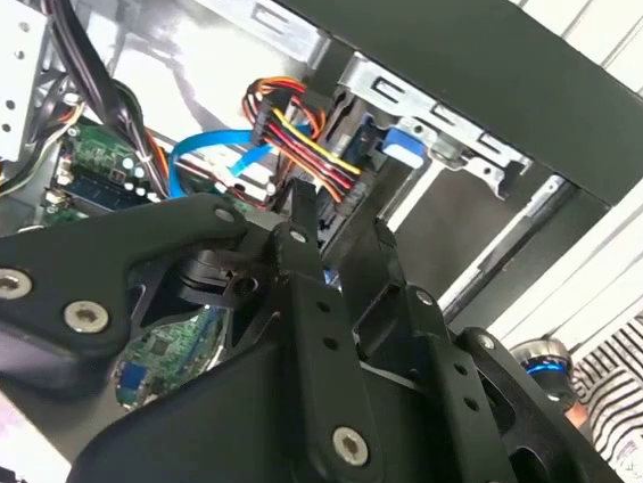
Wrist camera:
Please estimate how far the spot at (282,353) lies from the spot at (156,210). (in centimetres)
Roughly 4.3 centimetres in a straight line.
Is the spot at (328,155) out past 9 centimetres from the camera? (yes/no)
yes
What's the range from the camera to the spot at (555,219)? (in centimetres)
Around 18.5 centimetres.
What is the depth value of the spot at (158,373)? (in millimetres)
Close to 455 millimetres.
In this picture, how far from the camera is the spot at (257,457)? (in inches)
It's about 2.4 inches away.
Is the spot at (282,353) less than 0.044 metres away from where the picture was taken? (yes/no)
no
